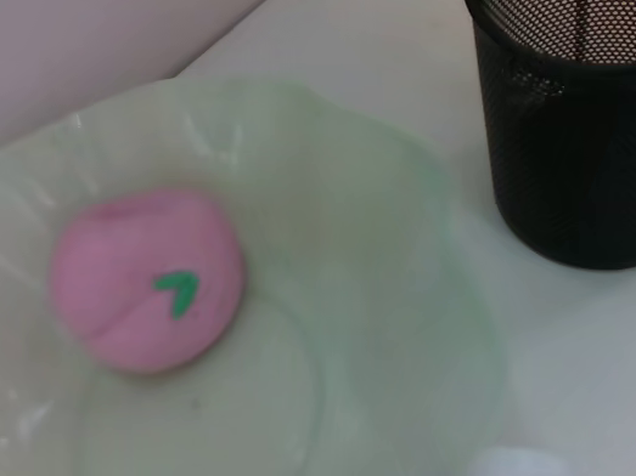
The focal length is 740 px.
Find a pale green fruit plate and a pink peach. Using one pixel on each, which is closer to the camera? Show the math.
Pale green fruit plate: at (366, 256), depth ≈ 28.3 cm
Pink peach: at (146, 279), depth ≈ 24.6 cm
Comparison: 24.6 < 28.3
Closer: pink peach
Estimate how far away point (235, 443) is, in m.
0.26
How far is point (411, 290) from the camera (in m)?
0.27
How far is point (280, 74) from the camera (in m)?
0.35
